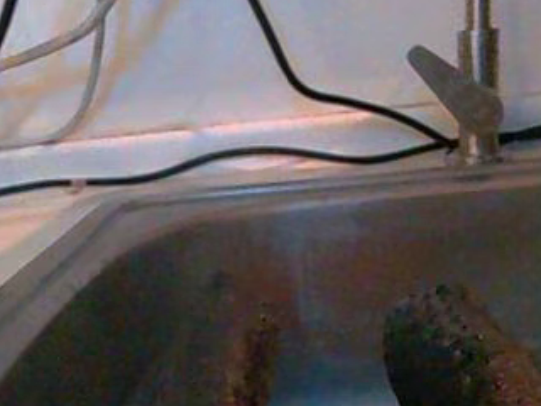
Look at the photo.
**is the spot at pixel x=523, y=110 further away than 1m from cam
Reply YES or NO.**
NO

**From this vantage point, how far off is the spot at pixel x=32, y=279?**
Approx. 0.343m

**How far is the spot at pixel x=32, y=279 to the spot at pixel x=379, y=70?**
Approx. 0.306m

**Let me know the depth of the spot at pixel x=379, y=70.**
Approx. 0.526m

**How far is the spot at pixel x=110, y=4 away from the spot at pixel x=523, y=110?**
Approx. 0.318m

